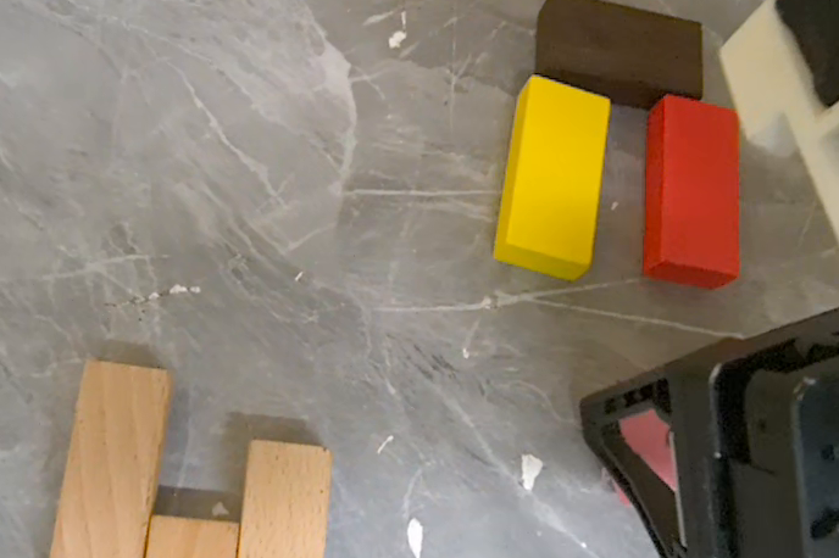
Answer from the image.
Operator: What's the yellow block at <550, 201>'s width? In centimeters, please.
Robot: about 3.2 cm
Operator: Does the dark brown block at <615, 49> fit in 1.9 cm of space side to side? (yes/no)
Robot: no
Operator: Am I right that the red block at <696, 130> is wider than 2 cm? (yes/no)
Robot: yes
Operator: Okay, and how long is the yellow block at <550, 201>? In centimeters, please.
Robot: about 6.3 cm
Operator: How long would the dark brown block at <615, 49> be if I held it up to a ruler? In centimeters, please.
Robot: about 6.3 cm
